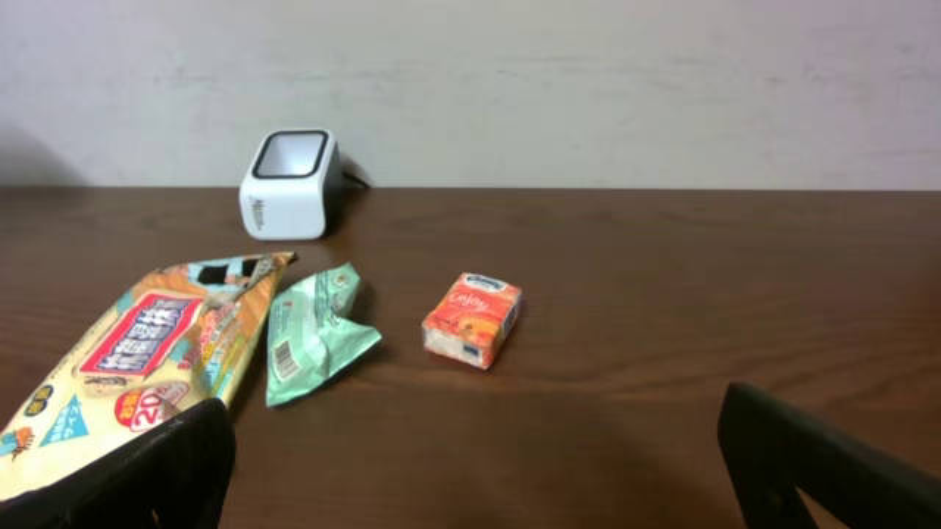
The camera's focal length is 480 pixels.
Q1. Imagine arms parked at each side of the frame. Which arm, left or right, would need to stretch less to reach the barcode? Answer in JSON.
A1. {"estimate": "left"}

Q2. Moving the barcode which way, left or right, would make it more off-centre in the picture? Answer in JSON.
A2. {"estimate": "left"}

Q3. To set a cup down as far from the green packet at <318, 340> as possible, which side of the image should it go on, right or left? Answer in JSON.
A3. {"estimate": "right"}

Q4. To tow the green packet at <318, 340> toward the nearer side edge of the picture, do you pull it right? Answer in JSON.
A4. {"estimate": "no"}

